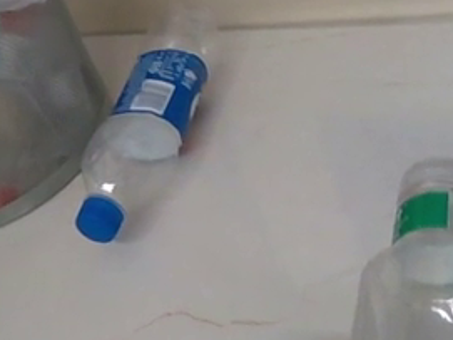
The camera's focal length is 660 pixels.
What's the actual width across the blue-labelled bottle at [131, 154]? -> Approximately 57 mm.
